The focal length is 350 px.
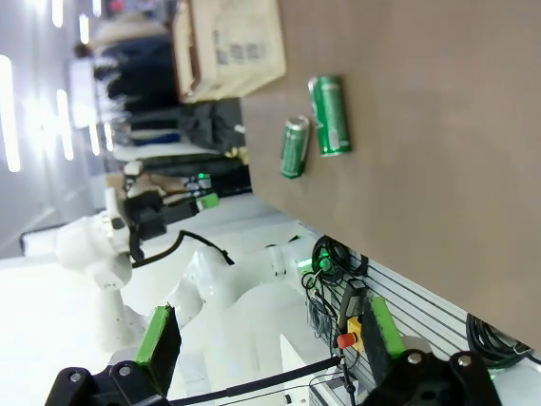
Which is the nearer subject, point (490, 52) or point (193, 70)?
point (490, 52)

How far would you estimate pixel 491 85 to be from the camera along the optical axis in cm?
28.5

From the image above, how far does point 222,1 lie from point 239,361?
1.910 metres

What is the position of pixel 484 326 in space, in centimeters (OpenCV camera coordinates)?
(33.3, 19.1, 44.5)

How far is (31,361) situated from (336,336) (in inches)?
77.10

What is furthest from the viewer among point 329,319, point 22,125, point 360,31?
point 22,125

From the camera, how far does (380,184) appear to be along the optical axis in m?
0.500

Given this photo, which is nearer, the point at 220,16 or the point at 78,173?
the point at 220,16

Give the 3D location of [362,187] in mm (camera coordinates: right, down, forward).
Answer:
(149, -24, 546)

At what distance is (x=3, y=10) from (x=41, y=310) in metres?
2.303

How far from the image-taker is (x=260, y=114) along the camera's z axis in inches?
37.51

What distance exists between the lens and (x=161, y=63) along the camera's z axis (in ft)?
4.870

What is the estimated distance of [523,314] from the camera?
28.0cm

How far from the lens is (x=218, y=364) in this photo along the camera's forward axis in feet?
6.301

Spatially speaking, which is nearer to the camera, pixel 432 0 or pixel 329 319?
pixel 432 0

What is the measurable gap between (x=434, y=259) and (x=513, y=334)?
0.146 meters

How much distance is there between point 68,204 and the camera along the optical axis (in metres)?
2.602

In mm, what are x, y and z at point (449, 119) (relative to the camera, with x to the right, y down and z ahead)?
(203, -95, 351)

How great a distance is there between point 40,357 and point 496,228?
7.696 ft

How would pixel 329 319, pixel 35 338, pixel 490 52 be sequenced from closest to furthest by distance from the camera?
1. pixel 490 52
2. pixel 329 319
3. pixel 35 338

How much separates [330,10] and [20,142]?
106.35 inches

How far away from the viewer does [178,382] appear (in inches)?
74.26

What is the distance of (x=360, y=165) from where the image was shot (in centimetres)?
54.0
